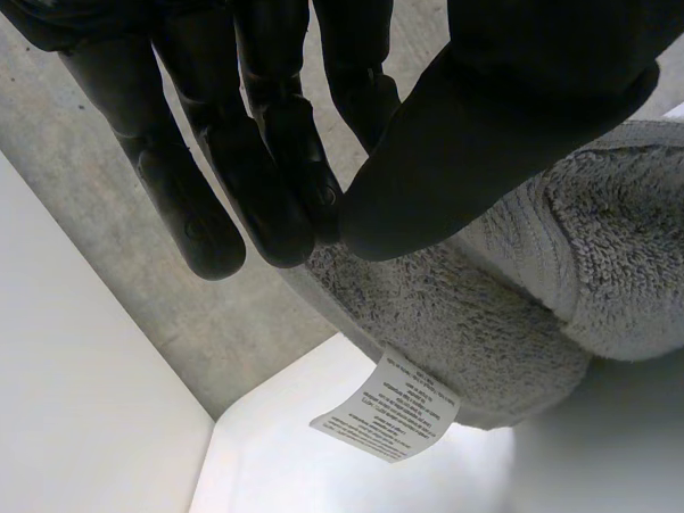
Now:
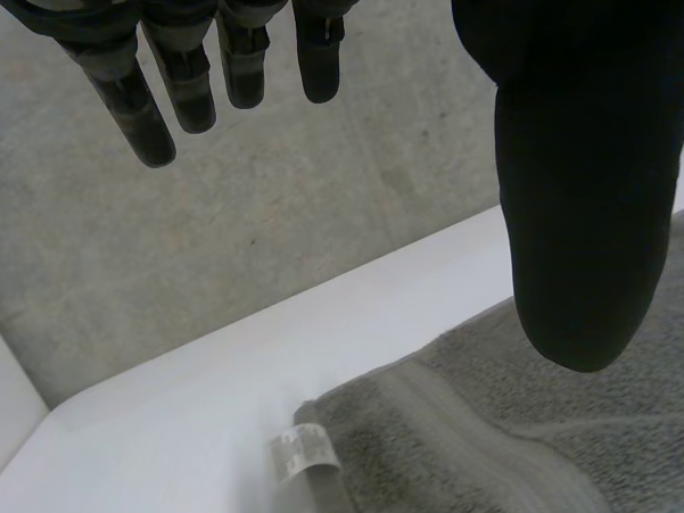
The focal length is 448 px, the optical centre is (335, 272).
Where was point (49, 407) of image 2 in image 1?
[213, 419]
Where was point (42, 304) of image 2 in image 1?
[192, 326]
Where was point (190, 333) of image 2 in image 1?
[324, 333]
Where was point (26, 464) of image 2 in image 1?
[218, 468]
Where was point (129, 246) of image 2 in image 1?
[257, 260]
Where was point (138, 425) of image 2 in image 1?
[308, 422]
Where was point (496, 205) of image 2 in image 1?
hidden
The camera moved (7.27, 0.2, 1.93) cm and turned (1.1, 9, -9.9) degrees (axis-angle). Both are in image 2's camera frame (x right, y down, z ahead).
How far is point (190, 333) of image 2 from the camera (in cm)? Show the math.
In image 1: (324, 333)
Lens distortion: small
Without the rotation = (324, 333) rotated by (-1.1, -9, 9.9) degrees = (242, 334)
Disparity in x = 242 - 190 = 52 px
Pixels from centre = 242 - 335 = -93 px
Depth = (focal length * move right - pixels from centre * move ahead) / disparity = (448 * 7.27 - (-93) * 1.93) / 52 = (3256.96 - (-179.49)) / 52 = 3436.45 / 52 = 66.1 cm
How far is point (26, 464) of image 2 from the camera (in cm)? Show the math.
In image 1: (218, 468)
Lens distortion: small
Without the rotation = (218, 468) rotated by (-1.1, -9, 9.9) degrees = (102, 460)
Disparity in x = 102 - 26 = 76 px
Pixels from centre = 102 - 335 = -233 px
Depth = (focal length * move right - pixels from centre * move ahead) / disparity = (448 * 7.27 - (-233) * 1.93) / 76 = (3256.96 - (-449.69)) / 76 = 3706.65 / 76 = 48.8 cm
